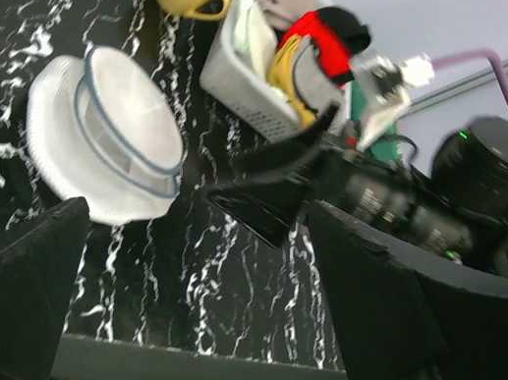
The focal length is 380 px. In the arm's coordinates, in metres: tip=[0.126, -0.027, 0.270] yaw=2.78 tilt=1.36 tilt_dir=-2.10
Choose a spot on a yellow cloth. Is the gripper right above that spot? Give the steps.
Yellow cloth: pixel (280, 73)
Spot straight below the gripper: (19, 274)
Gap right in the picture ≈ 0.260 m
Gap up in the picture ≈ 0.283 m
Picture right, in the arm's axes = (cos(yaw), sin(yaw)) = (cos(2.78), sin(2.78)) = (-0.935, 0.354)
Picture up, in the arm's axes = (-sin(yaw), cos(yaw)) = (-0.354, -0.935)
Move = gap right × picture right + gap up × picture up = 0.260 × (-0.935, 0.354) + 0.283 × (-0.354, -0.935) = (-0.343, -0.173) m
New position = tip + move = (0.126, -0.027) + (-0.343, -0.173) = (-0.217, -0.200) m
Distance to move = √((-0.343)² + (-0.173)²) = 0.384 m
Lined up (within 0.02 m)? 0.384 ≥ 0.02, so no
